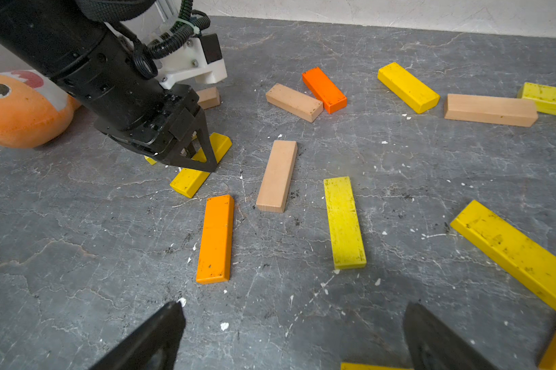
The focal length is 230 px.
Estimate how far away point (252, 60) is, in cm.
43.3
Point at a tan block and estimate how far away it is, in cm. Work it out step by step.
Location: (490, 110)
Edges: (490, 123), (492, 97)
Apparent span = √((492 - 490)² + (123 - 97)²) = 26 px
Physical span ≈ 3.1 cm
Distance = focal length · physical span / apparent span = 230 · 3.1 / 26 = 27.4 cm
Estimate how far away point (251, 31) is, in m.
0.494
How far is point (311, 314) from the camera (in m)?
0.201
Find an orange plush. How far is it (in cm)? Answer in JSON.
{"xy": [29, 108], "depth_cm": 33.6}
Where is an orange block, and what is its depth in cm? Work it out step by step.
Location: (215, 258)
Edges: (212, 282), (220, 196)
Apparent span = √((220 - 212)² + (282 - 196)²) = 86 px
Physical span ≈ 8.7 cm
Distance = focal length · physical span / apparent span = 230 · 8.7 / 86 = 23.3 cm
